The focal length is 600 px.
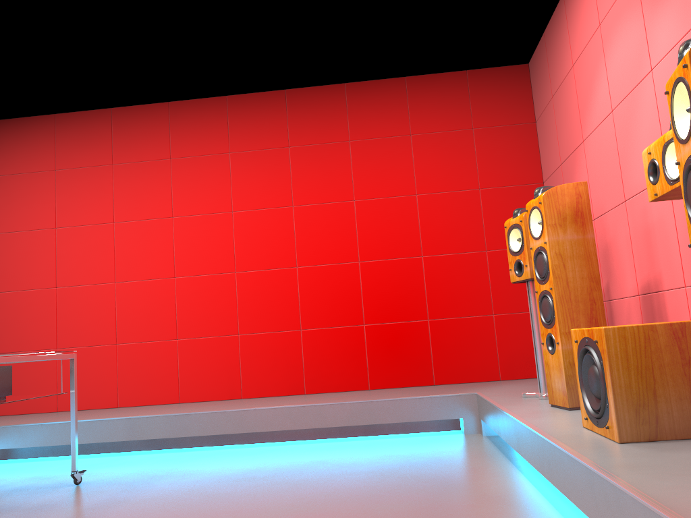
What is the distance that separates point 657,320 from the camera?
114 inches

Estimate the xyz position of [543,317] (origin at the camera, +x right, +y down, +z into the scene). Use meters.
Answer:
(0.95, 0.28, 2.86)

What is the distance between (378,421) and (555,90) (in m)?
2.59

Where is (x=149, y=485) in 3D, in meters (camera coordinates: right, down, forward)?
(-0.97, 1.12, 2.96)

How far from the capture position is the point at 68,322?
4870mm

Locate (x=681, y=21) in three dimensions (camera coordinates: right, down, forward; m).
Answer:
(1.37, -0.97, 2.44)

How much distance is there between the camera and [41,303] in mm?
4911

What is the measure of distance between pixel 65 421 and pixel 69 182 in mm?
2080

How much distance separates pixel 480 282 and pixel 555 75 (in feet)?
5.25

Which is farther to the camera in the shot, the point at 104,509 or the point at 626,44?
the point at 626,44

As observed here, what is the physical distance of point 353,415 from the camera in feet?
12.5

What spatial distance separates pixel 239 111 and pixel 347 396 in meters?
2.51

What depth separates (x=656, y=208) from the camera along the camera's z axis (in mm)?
2804

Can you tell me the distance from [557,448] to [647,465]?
376 millimetres

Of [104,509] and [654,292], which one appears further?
[654,292]

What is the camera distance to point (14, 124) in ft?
16.9

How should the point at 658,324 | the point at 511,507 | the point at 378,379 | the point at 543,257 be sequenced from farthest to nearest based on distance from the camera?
1. the point at 378,379
2. the point at 543,257
3. the point at 511,507
4. the point at 658,324

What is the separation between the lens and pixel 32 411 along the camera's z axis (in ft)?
15.7

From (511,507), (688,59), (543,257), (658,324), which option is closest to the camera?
(688,59)

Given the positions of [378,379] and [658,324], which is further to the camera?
[378,379]

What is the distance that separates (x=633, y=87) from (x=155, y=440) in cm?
361

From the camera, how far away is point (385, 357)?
4631 mm

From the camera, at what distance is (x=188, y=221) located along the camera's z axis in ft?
16.1
